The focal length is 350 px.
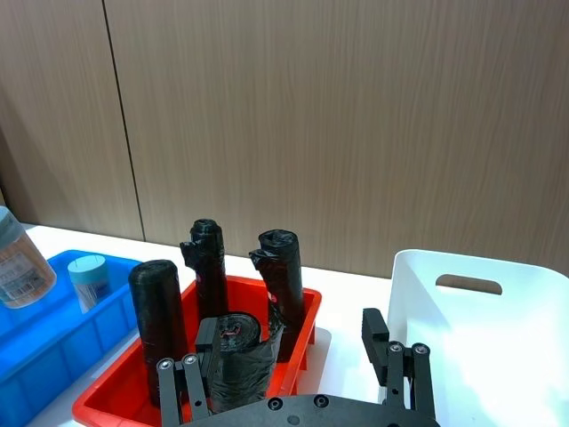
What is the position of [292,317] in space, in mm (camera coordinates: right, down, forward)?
(11, 123, 416)

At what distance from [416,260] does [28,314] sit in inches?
21.87

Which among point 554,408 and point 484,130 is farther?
point 484,130

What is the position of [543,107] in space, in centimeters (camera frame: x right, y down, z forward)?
(34.7, -14.2, 46.1)

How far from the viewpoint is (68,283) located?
0.564m

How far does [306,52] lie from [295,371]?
43.8 cm

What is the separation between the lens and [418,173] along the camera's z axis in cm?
54.1

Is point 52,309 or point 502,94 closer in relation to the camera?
point 502,94

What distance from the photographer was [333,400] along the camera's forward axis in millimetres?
101

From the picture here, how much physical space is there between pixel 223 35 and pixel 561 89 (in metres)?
0.482

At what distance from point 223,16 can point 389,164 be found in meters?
0.347

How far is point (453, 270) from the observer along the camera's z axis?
455mm

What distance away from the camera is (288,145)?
586 millimetres

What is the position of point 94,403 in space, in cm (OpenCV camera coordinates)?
(-16.7, 16.8, 30.8)

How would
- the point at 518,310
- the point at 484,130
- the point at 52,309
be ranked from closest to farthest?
the point at 518,310
the point at 484,130
the point at 52,309

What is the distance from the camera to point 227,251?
0.704 meters

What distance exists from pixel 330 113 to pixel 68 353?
472 mm

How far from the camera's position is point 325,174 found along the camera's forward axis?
58.6 cm

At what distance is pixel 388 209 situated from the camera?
57.5 cm

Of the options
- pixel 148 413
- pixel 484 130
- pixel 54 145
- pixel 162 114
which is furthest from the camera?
pixel 54 145

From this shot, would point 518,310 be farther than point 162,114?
No

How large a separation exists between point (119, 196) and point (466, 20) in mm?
683

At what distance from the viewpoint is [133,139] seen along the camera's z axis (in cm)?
67.4
